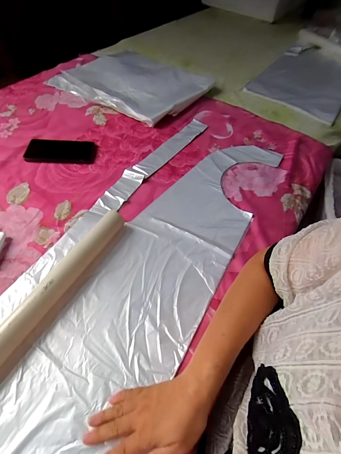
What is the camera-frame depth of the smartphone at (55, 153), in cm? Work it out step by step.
Edges: (25, 150), (96, 153)
Real span parallel to the image plane ≈ 18.1 cm
Apparent span = √((96 - 25)² + (153 - 150)²) = 71 px
Focal length ≈ 250 px
Depth = focal length × real span / apparent span = 250 × 18.1 / 71 = 63.7 cm
